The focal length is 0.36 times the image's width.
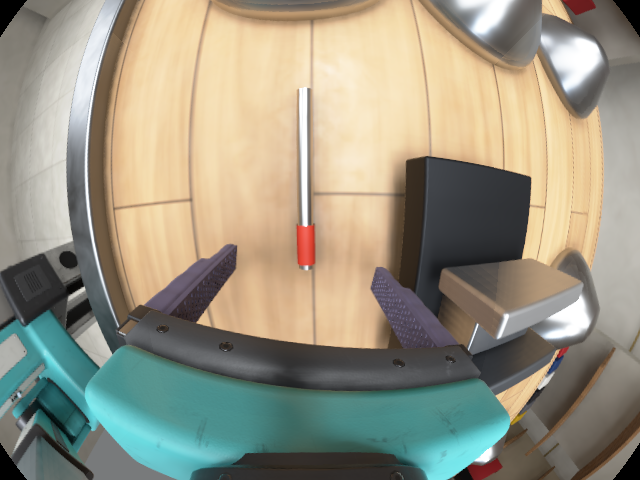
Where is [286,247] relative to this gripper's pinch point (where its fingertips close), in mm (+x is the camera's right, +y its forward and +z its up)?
(-22, 30, 18)

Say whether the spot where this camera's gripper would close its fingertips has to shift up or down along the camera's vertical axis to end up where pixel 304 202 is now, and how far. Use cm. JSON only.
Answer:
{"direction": "up", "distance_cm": 6.1}

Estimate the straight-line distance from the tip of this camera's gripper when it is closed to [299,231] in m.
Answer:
0.04

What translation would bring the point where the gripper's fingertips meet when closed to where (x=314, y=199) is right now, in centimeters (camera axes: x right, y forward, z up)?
(0.7, 2.0, 6.7)

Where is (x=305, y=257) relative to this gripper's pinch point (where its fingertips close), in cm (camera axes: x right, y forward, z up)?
(-0.1, 1.6, 0.9)

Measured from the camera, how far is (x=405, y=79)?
7.80 inches

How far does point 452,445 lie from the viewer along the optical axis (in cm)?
3.5

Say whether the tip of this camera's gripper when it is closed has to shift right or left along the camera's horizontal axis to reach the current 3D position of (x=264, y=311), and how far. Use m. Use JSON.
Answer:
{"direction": "left", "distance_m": 0.052}

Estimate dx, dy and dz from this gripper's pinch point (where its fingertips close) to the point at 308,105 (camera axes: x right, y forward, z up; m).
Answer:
(0.002, -0.018, 0.152)

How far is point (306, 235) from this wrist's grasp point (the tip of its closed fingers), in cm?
3.2

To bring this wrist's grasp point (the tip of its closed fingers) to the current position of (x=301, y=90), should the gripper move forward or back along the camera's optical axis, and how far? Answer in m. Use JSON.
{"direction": "back", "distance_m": 0.022}

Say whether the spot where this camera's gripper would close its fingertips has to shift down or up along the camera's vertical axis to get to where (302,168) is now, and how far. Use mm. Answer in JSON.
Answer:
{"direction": "up", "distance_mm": 92}

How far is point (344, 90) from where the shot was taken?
0.20m

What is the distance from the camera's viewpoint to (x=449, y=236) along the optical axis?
173 millimetres

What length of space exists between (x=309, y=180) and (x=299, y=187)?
0.01 meters

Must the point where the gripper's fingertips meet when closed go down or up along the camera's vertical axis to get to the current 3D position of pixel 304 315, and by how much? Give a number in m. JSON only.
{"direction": "down", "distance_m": 0.063}

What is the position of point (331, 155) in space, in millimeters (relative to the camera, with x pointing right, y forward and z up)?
(11, 216, 84)

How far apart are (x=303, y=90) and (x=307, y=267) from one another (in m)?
0.17

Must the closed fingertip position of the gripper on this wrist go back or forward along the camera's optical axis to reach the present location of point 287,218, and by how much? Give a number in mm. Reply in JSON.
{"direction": "forward", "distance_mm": 23}
